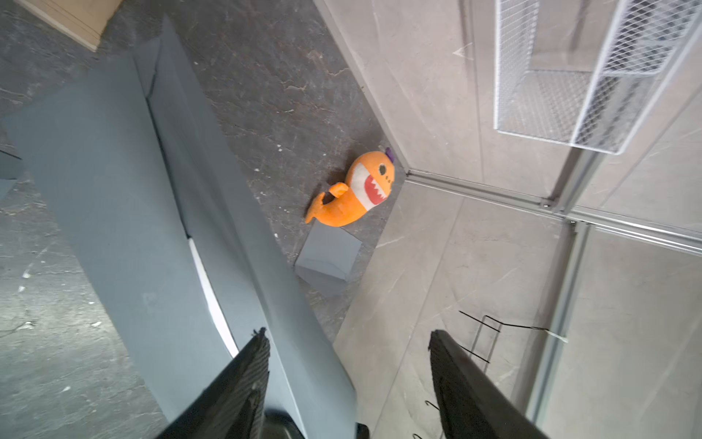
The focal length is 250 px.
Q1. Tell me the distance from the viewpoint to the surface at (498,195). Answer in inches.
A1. around 28.5 inches

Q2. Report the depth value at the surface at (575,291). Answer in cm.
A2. around 56.4 centimetres

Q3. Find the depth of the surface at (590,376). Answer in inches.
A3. around 20.5 inches

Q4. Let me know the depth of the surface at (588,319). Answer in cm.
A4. around 55.4 centimetres

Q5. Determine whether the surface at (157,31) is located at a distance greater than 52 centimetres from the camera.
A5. nope

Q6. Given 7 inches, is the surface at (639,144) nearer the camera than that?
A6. nope

